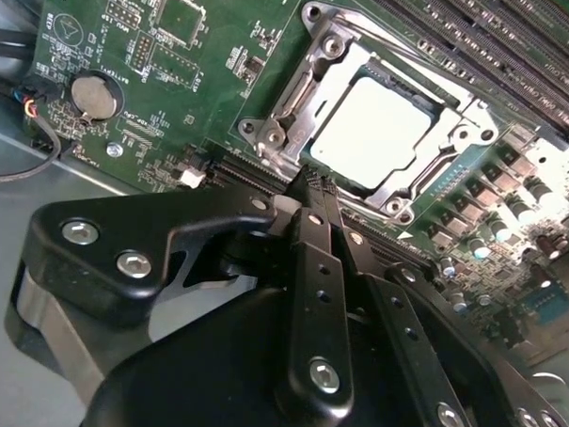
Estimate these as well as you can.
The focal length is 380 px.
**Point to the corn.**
I can't spot any corn.

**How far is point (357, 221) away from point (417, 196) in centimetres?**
The distance is about 3.4 cm.

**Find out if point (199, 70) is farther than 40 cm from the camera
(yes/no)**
no

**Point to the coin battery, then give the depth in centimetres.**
(98, 94), 16.5 cm

